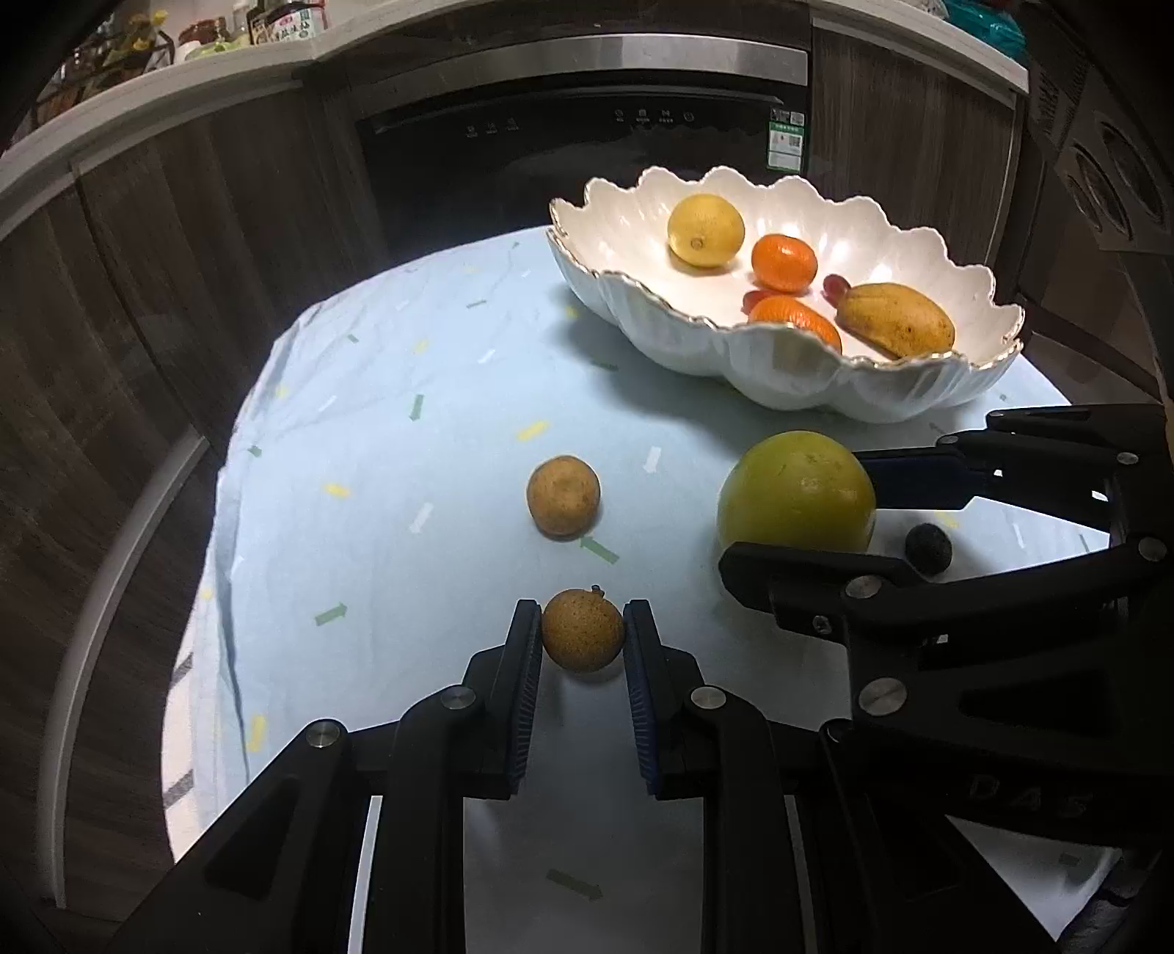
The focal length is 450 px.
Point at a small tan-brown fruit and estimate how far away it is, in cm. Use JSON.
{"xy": [580, 624], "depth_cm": 10.7}
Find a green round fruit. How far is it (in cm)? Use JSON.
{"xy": [797, 488], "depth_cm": 10.2}
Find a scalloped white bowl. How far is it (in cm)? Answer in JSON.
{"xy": [682, 316], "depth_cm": 14.6}
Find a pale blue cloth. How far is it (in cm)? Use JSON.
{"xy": [397, 422], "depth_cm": 20.4}
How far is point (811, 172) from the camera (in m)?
0.387
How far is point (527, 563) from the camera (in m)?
0.153
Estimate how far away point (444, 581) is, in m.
0.150
